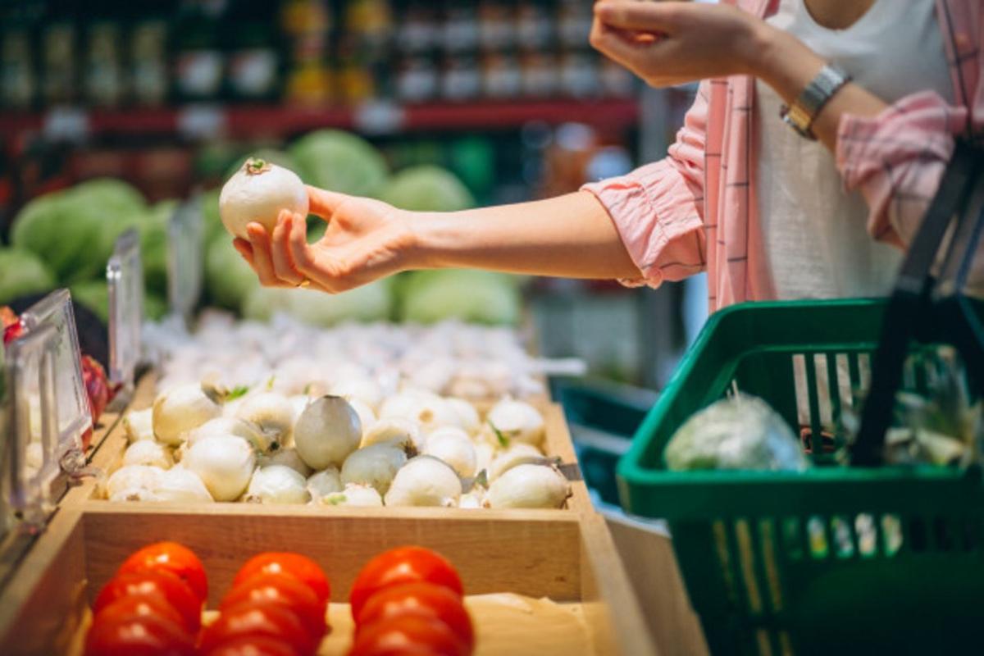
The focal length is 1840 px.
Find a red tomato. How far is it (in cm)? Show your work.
Location: (419, 606)
Edge pixels: (366, 602), (467, 612)
Apparent size = sqrt((467 - 366)**2 + (612 - 602)**2) = 101 px
Actual size ~ 7.2 cm
Distance = focal length * actual size / apparent size = 1840 * 7.2 / 101 = 131.2 cm
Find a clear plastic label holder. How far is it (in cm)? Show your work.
Location: (63, 378)
Edge pixels: (51, 293), (77, 474)
Apparent size = sqrt((77 - 51)**2 + (474 - 293)**2) = 183 px
Actual size ~ 15.1 cm
Distance = focal length * actual size / apparent size = 1840 * 15.1 / 183 = 151.8 cm
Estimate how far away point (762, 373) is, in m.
1.453
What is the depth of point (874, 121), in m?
1.273
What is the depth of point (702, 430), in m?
1.234
